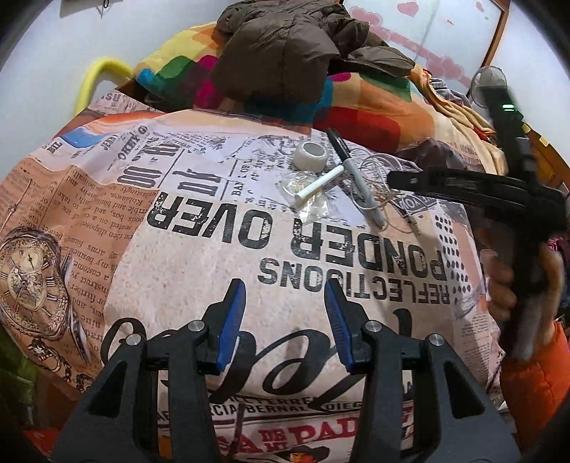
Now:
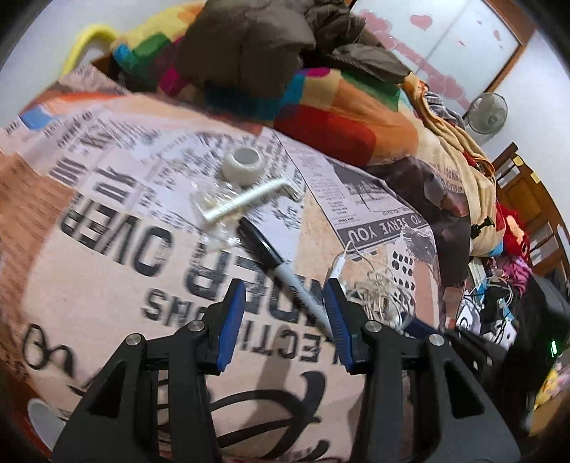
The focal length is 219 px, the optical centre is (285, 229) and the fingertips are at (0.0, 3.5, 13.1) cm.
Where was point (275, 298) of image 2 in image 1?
[362, 253]
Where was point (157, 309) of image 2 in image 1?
[271, 274]
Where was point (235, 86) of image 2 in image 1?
[280, 95]
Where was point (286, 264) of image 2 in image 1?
[363, 228]
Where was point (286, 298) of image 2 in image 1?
[370, 253]
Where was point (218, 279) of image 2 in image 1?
[318, 243]
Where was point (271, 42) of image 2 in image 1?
[306, 56]
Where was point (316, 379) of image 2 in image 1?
[404, 315]
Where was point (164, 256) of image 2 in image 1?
[268, 231]
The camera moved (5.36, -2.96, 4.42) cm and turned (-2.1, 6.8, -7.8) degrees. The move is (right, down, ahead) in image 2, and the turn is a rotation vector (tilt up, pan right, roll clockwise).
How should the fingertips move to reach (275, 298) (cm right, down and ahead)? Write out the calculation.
Match in image 1: (362, 253)
Lens distortion: too large to triangulate
Estimated depth ≈ 16.2 cm
Right of the camera ≈ -0.8 cm
Down from the camera ≈ 5.3 cm
Offset = (right, down, depth) − fingertips = (-0.8, 5.3, 16.2) − (0.0, 3.5, 13.1) = (-0.8, 1.8, 3.1) cm
Is that point where the fingertips would close? no
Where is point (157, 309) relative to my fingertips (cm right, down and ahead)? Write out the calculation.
Match in image 1: (271, 274)
Lens distortion: too large to triangulate
Estimated depth ≈ 12.6 cm
Right of the camera ≈ -8.9 cm
Down from the camera ≈ 5.6 cm
Offset = (right, down, depth) − fingertips = (-8.9, 5.6, 12.6) − (0.0, 3.5, 13.1) = (-8.9, 2.1, -0.5) cm
Is that point where the fingertips would close? no
